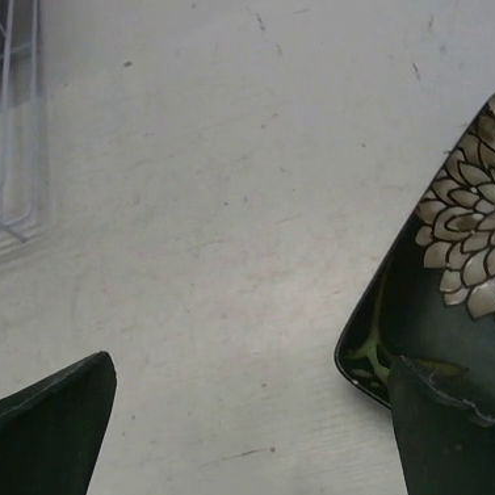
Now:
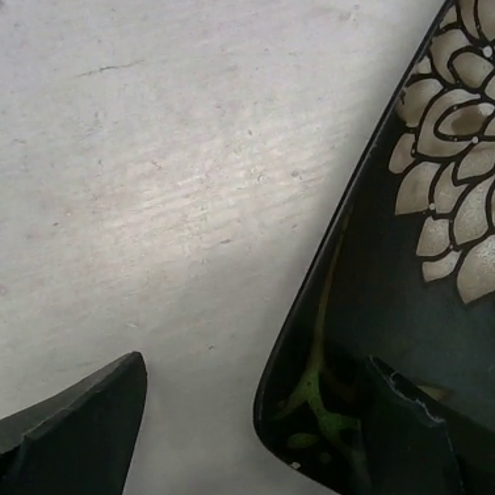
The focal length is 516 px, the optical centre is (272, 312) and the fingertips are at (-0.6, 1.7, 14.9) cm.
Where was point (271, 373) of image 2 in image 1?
[345, 334]
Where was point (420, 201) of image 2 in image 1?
[440, 262]
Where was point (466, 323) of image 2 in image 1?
[476, 329]
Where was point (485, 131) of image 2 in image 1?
[478, 227]
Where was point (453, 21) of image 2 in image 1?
[445, 175]
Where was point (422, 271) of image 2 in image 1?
[444, 298]
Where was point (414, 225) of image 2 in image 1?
[437, 274]
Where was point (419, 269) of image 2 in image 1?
[442, 298]
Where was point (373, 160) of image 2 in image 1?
[404, 236]
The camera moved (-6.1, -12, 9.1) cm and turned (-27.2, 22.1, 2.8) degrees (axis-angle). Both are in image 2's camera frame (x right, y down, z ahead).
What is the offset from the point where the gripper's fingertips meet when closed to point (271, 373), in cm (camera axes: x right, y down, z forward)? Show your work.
Match in image 1: (345, 334)
Lens distortion: small
Without the rotation = (345, 334) rotated by (27.2, -22.1, -2.8) degrees = (130, 69)
Shift in y = 69 − 373 = -304 px
Pixels from centre = 69 − 312 = -243 px
Depth = (focal length × move down − pixels from centre × move ahead) ÷ shift = (516 × (-12) − (-243) × 9.1) ÷ (-304) = (-6192 − (-2211.3)) ÷ (-304) = -3980.7 ÷ (-304) = 13.1 cm
Right of the camera = (x − centre x) × depth ÷ focal length = (271 − 272) × 13.1 ÷ 516 = 0.0 cm
Down from the camera = (y − centre y) × depth ÷ focal length = (373 − 312) × 13.1 ÷ 516 = 1.5 cm
From the fingertips = (right, down, depth) − fingertips = (0.0, 1.5, 13.1) − (-0.6, 1.7, 14.9) = (0.6, -0.2, -1.8) cm
Between the fingers? maybe
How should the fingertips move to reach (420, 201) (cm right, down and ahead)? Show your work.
Match in image 1: (440, 262)
Lens distortion: small
Without the rotation = (440, 262) rotated by (27.2, -22.1, -2.8) degrees = (233, -17)
Shift in y = -17 − 201 = -218 px
Pixels from centre = -17 − 312 = -329 px
Depth = (focal length × move down − pixels from centre × move ahead) ÷ shift = (516 × (-12) − (-329) × 9.1) ÷ (-218) = (-6192 − (-2993.9)) ÷ (-218) = -3198.1 ÷ (-218) = 14.7 cm
Right of the camera = (x − centre x) × depth ÷ focal length = (420 − 272) × 14.7 ÷ 516 = 4.2 cm
Down from the camera = (y − centre y) × depth ÷ focal length = (201 − 312) × 14.7 ÷ 516 = -3.2 cm
From the fingertips = (right, down, depth) − fingertips = (4.2, -3.2, 14.7) − (-0.6, 1.7, 14.9) = (4.8, -4.9, -0.2) cm
Between the fingers? no
